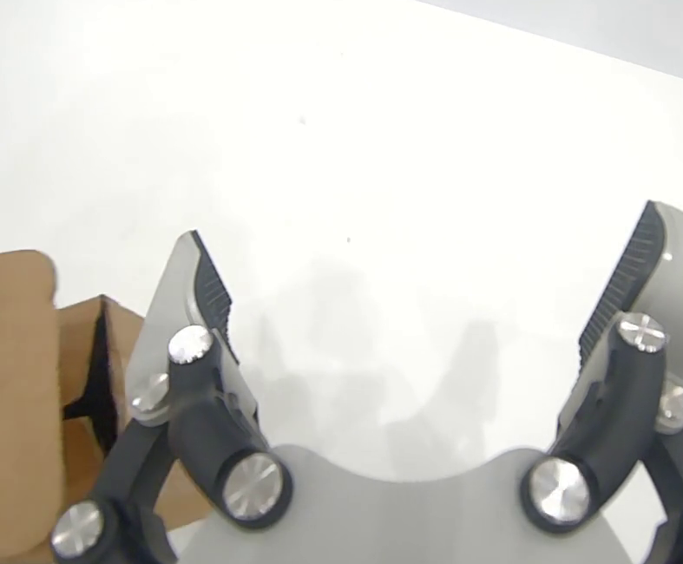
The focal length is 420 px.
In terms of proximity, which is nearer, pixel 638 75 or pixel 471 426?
pixel 471 426

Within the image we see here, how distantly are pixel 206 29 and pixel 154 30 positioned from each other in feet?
0.148

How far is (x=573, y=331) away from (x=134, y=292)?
0.255 meters

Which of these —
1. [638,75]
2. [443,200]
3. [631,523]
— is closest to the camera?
[631,523]

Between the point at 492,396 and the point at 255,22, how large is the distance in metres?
0.353

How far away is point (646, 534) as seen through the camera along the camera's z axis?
200 mm

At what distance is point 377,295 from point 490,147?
14.5 centimetres

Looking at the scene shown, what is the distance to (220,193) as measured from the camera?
27.7 centimetres

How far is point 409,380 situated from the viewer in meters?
0.231

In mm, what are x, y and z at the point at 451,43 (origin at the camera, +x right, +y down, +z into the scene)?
(101, -215, 335)

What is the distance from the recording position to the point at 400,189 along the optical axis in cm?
27.6

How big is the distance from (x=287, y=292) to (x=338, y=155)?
0.347 feet

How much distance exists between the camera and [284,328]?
9.58 inches

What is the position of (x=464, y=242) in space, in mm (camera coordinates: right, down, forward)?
(82, -26, 260)

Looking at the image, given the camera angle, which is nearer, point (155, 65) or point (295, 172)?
point (295, 172)

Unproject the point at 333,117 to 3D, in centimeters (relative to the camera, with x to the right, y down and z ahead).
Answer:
(-0.4, -12.5, 30.1)

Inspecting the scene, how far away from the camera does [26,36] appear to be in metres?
0.340

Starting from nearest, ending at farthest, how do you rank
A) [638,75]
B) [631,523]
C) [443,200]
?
1. [631,523]
2. [443,200]
3. [638,75]

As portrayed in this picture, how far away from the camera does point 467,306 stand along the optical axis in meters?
0.245

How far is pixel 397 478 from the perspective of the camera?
8.48 inches

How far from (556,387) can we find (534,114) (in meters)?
0.210

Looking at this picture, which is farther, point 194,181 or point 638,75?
point 638,75

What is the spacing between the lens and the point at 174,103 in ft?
1.011
